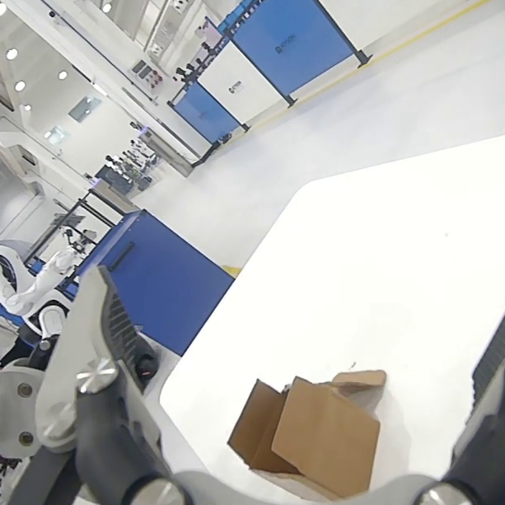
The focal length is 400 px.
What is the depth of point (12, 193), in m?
6.089
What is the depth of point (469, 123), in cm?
192.7
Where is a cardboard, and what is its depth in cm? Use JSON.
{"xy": [308, 440], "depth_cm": 35.2}
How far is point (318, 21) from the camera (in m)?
3.810
